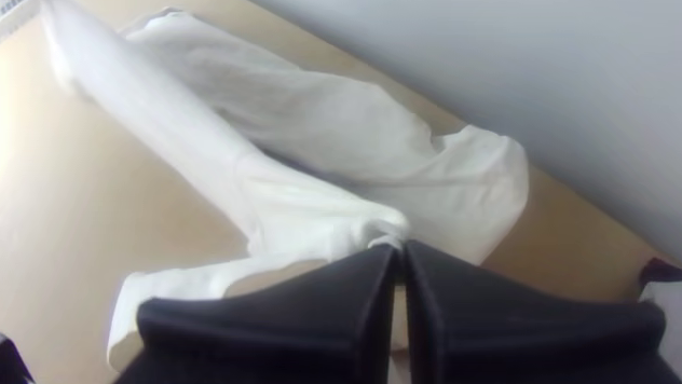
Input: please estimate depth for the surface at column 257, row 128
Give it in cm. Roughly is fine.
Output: ~37 centimeters.
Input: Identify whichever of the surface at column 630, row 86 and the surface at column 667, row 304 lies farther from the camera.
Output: The surface at column 630, row 86.
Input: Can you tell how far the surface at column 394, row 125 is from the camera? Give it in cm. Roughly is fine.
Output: ~34 centimeters.
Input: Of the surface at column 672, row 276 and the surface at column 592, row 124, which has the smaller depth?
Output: The surface at column 672, row 276.
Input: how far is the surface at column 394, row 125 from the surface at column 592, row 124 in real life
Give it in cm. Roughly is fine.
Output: ~31 centimeters.
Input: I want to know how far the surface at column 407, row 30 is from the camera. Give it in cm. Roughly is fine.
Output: ~52 centimeters.
